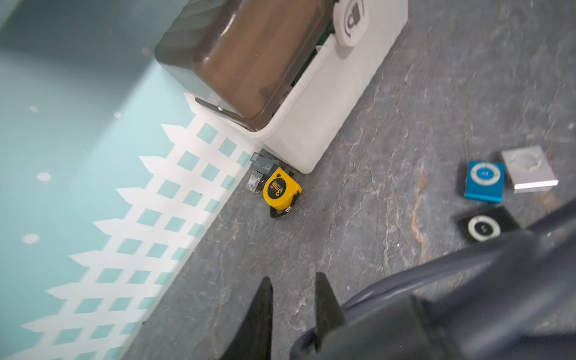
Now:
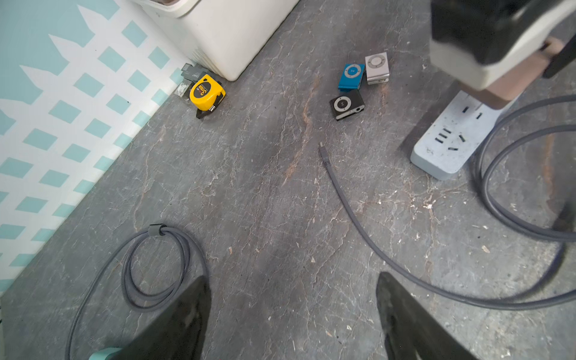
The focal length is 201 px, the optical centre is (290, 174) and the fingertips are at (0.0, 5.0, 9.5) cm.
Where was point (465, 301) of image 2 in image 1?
out of view
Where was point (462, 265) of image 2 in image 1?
out of view
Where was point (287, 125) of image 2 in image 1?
[391, 242]
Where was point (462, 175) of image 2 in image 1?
out of view
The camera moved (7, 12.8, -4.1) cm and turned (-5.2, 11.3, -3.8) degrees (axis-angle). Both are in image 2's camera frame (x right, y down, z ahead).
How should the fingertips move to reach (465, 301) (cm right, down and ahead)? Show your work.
Match in image 1: out of view, so can't triangulate
Depth ≈ 18.0 cm
Right of the camera ≈ 15.7 cm
Down from the camera ≈ 10.7 cm
Offset = (right, down, depth) − fingertips = (15.7, 10.7, 18.0) − (0.0, 5.0, 9.5) = (15.7, 5.7, 8.5) cm
If I closed now, would that point be between the fingertips? no
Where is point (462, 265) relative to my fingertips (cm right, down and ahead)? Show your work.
Match in image 1: out of view, so can't triangulate
Depth ≈ 18.9 cm
Right of the camera ≈ 16.1 cm
Down from the camera ≈ 8.0 cm
Offset = (right, down, depth) − fingertips = (16.1, 8.0, 18.9) − (0.0, 5.0, 9.5) = (16.1, 3.0, 9.4) cm
If I closed now, would that point be between the fingertips? no
